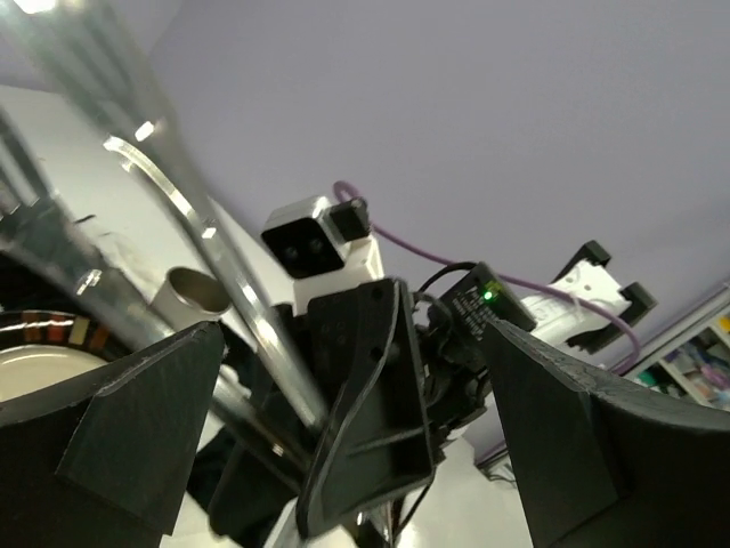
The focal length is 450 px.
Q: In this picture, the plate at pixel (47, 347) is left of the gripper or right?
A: left
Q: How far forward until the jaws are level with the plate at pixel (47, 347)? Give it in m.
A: approximately 0.123 m
